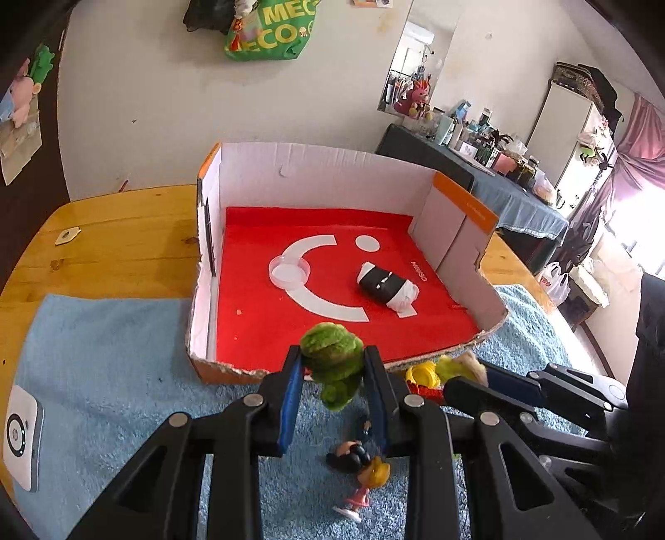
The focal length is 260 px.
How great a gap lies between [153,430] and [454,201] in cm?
37.8

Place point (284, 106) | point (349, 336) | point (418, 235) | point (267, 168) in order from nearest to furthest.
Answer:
point (349, 336)
point (267, 168)
point (418, 235)
point (284, 106)

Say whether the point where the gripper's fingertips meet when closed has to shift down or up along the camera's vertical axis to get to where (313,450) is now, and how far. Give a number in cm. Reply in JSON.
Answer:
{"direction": "down", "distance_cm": 7.8}

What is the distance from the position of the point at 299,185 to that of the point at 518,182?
148.5 centimetres

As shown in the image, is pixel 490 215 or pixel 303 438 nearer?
pixel 303 438

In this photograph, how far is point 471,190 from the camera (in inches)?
29.90

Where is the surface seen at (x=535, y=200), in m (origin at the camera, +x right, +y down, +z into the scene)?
(1.101, -0.479, 1.000)

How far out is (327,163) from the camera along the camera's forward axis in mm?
275

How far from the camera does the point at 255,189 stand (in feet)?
0.889

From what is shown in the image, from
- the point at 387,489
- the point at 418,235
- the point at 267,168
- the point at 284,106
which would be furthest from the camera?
the point at 284,106

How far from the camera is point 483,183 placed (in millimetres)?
756

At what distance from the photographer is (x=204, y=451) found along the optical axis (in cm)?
6.3

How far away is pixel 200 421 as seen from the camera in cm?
6.8

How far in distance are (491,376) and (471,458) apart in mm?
74

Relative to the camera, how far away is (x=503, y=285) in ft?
1.155

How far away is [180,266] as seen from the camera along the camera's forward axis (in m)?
0.242

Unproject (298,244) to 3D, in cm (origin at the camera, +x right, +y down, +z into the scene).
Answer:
(-4.1, -5.1, 29.6)

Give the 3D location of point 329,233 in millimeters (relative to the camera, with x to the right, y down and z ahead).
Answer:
(-5, -71, 325)

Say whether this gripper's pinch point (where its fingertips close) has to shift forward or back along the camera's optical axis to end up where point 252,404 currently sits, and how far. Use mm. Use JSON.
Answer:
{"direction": "back", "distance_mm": 55}

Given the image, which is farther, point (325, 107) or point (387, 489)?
point (325, 107)

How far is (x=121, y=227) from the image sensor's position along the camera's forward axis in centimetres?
26.3

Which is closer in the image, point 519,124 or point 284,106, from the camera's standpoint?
point 284,106

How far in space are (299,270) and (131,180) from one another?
52.93 inches

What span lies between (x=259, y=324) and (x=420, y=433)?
17.0 cm

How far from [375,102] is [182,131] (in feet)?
3.192

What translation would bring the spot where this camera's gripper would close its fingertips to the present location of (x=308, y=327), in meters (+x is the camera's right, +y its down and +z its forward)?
(-0.021, -0.001, 0.086)

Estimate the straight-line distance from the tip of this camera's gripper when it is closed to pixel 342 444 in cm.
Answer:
7.4
